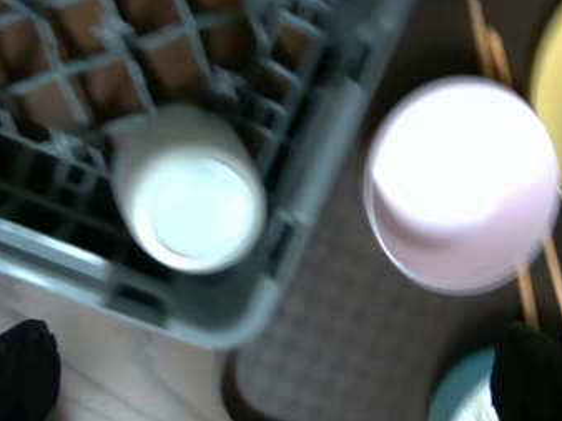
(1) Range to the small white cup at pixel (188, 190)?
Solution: 225 millimeters
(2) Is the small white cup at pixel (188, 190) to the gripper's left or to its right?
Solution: Left
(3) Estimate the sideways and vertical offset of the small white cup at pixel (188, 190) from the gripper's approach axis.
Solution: Left 33 millimeters, then down 37 millimeters
